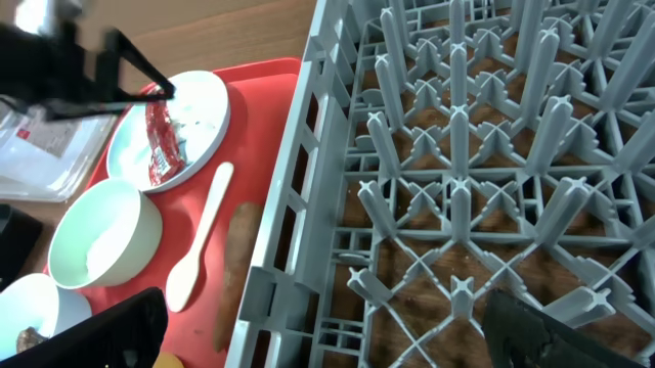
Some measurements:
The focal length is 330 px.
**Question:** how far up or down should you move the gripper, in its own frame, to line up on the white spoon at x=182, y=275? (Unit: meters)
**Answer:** 0.144 meters down

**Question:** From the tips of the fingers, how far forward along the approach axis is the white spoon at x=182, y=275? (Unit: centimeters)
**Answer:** about 18.3 centimeters

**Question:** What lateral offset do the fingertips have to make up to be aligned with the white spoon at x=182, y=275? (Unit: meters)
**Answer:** 0.139 meters to the left

